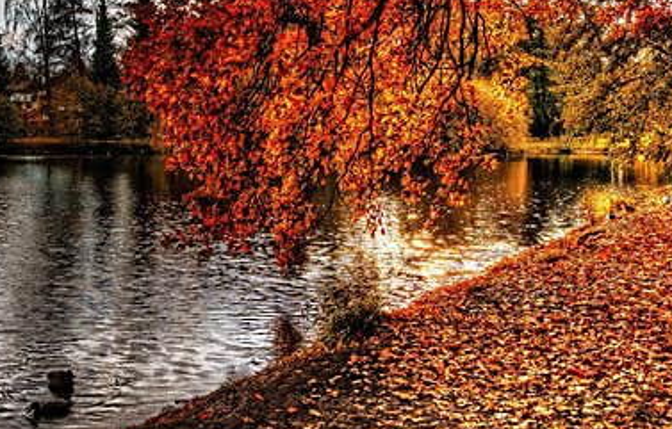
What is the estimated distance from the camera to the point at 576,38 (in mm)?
17531

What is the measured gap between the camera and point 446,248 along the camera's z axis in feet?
74.7

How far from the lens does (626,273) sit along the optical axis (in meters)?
12.0

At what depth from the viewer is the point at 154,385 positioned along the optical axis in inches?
466

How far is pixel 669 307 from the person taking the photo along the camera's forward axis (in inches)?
391

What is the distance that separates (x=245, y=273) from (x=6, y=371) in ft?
25.8

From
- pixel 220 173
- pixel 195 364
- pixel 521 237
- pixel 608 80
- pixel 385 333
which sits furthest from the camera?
pixel 521 237

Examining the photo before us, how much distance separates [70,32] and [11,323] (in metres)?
58.6

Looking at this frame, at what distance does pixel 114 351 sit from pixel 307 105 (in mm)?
6854

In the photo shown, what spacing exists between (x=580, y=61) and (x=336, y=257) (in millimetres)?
7945

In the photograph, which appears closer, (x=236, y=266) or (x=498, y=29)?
(x=498, y=29)

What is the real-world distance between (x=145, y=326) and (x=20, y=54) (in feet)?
205

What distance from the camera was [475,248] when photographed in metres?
22.9

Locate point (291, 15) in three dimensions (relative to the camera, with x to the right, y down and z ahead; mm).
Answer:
(-465, -2013, 7837)

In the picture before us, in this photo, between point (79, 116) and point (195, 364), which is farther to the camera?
point (79, 116)

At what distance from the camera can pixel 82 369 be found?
40.7ft

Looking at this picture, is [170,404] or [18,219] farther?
[18,219]

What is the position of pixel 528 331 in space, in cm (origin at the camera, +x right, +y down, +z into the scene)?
(230, 142, 1000)

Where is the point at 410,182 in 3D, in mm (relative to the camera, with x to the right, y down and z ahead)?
(932, -425, 10333)

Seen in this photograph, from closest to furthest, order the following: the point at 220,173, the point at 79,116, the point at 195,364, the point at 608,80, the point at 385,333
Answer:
the point at 220,173
the point at 385,333
the point at 195,364
the point at 608,80
the point at 79,116

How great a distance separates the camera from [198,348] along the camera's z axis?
13658mm

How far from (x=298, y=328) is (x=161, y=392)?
3922 millimetres

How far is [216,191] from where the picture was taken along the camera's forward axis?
826 centimetres
